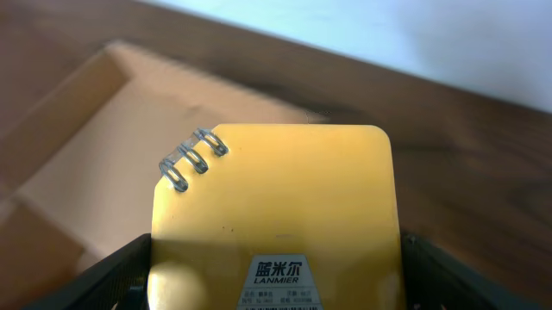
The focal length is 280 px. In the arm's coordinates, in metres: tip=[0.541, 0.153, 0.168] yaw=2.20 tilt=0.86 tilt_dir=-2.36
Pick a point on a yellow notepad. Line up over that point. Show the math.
Yellow notepad: pixel (274, 228)
Spot straight below the gripper: (272, 256)
Gap right in the picture ≈ 0.003 m
Gap up in the picture ≈ 0.008 m
Picture right, in the arm's axes = (cos(yaw), sin(yaw)) = (cos(2.20), sin(2.20)) = (-0.589, 0.808)
Picture up, in the arm's axes = (-sin(yaw), cos(yaw)) = (-0.808, -0.589)
Move = gap right × picture right + gap up × picture up = 0.003 × (-0.589, 0.808) + 0.008 × (-0.808, -0.589) = (-0.008, -0.002) m
New position = tip + move = (0.541, 0.153) + (-0.008, -0.002) = (0.533, 0.151) m
Length of the move = √((-0.008)² + (-0.002)²) = 0.008 m
Already lined up (within 0.02 m)? 0.008 < 0.02, so yes
